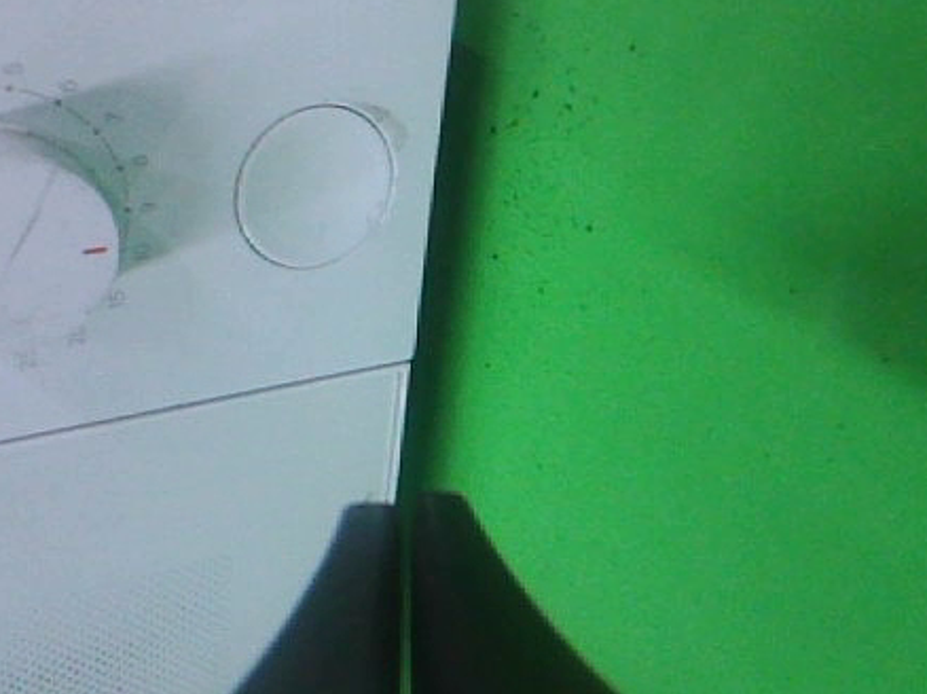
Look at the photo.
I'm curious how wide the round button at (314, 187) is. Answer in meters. 0.035 meters
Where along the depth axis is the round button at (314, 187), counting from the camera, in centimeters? 21.4 centimeters
